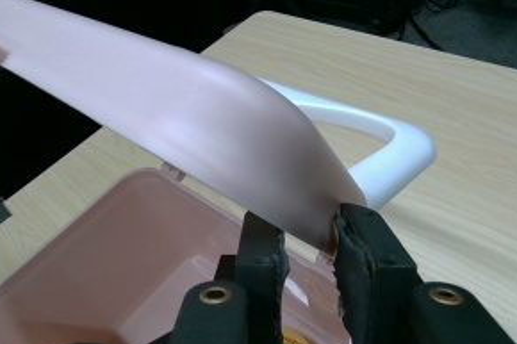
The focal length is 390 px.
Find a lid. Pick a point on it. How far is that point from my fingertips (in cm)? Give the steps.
Where the fingertips would meet: at (306, 232), depth ≈ 11.2 cm
Lid: at (198, 111), depth ≈ 7.9 cm
Ahead = object depth - fingertip depth = 7.9 - 11.2 = -3.3 cm
Right of the fingertips ≈ -2.4 cm
Down from the fingertips ≈ -2.6 cm
Total distance = √(ahead² + right² + down²) = √((-3.3)² + (-2.4)² + (-2.6)²) = 4.8 cm
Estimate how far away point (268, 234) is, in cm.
8.8
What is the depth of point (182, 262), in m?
0.39
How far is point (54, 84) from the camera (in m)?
0.10
